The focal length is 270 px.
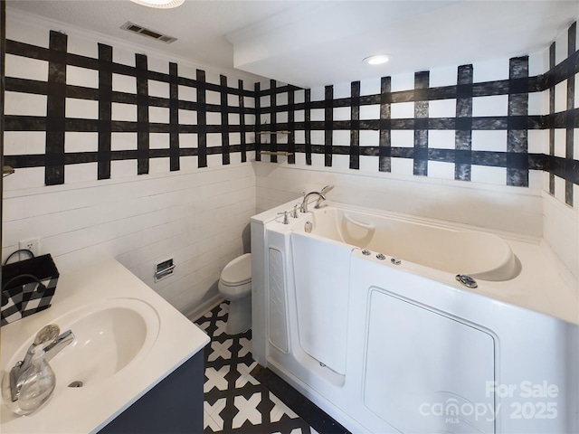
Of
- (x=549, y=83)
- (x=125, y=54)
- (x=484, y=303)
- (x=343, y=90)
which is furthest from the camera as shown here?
(x=343, y=90)

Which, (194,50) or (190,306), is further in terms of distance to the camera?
(190,306)

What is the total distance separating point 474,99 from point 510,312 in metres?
1.41

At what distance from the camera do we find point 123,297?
1356 millimetres

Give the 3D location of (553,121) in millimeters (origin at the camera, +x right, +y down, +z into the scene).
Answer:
(1435, -519, 1474)

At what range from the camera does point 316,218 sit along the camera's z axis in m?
2.23

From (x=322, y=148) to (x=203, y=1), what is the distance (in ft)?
4.90

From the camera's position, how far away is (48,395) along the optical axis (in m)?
0.88

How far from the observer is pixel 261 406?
1.72 metres

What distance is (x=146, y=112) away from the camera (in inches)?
77.5

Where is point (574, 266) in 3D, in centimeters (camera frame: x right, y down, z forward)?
(127, 22, 120)

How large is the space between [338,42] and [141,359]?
1725 millimetres

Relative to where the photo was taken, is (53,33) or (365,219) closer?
(53,33)

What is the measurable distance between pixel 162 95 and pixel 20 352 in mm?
1777

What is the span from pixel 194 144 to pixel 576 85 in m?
2.38

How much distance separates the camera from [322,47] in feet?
4.91

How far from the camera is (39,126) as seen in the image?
1492 mm

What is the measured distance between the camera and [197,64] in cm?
229

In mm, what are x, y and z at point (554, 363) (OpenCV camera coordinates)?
(986, 548, 1009)

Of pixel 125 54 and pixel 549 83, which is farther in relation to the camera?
pixel 125 54

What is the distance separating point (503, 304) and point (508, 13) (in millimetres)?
1238

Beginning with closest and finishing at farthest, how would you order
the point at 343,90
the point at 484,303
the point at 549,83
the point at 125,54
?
the point at 484,303 < the point at 549,83 < the point at 125,54 < the point at 343,90

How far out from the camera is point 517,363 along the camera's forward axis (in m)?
1.07
